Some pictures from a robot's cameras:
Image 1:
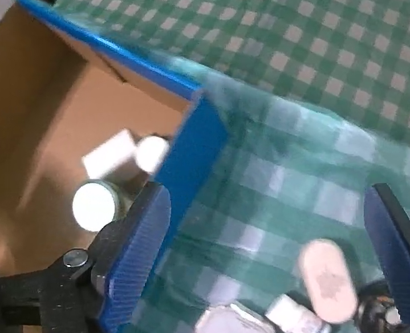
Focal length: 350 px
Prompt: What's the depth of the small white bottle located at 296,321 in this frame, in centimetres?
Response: 25.7 cm

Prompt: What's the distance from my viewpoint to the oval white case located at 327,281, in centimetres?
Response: 25.6 cm

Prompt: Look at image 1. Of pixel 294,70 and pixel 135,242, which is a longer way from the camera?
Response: pixel 294,70

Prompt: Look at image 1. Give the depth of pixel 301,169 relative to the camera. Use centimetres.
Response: 30.0 cm

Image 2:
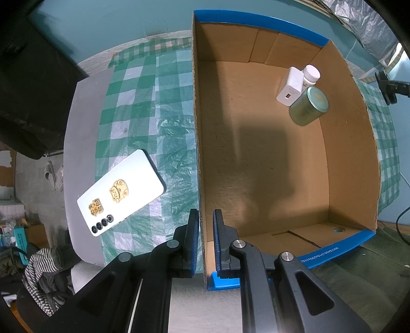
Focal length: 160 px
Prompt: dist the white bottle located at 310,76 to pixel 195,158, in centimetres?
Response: 23.0 cm

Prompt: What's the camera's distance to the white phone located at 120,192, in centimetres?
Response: 20.9 cm

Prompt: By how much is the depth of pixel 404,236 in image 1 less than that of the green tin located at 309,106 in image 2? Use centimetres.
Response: 8.6 cm

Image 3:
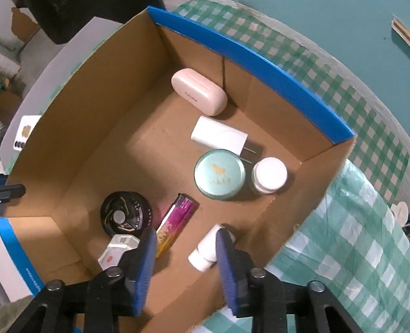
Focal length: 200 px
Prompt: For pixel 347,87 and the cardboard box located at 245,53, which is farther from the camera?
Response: pixel 347,87

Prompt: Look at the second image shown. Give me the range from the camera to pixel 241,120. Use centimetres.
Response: 21.9 cm

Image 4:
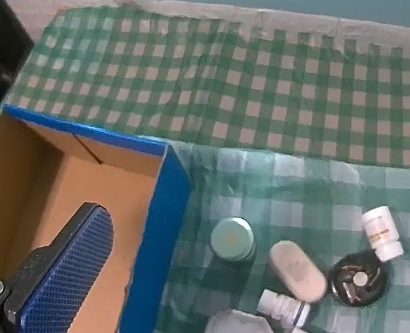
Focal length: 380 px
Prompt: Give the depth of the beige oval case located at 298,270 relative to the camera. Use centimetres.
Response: 37.3 cm

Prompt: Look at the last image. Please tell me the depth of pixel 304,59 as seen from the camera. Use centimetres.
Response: 87.5 cm

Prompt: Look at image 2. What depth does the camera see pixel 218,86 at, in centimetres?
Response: 22.4 cm

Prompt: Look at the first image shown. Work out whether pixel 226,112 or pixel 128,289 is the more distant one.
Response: pixel 226,112

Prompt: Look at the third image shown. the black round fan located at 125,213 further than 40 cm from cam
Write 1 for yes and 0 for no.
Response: 0

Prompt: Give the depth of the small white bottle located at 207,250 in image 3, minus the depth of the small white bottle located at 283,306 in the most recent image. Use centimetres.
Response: -16.9 cm

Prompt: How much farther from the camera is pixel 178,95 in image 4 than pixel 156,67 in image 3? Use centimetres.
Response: 66.2 cm

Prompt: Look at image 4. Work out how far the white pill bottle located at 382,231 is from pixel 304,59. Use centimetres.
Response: 60.9 cm

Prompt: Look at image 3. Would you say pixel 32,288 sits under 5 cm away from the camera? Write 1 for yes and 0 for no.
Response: 0

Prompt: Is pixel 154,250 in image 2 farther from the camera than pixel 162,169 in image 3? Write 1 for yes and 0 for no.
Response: 0

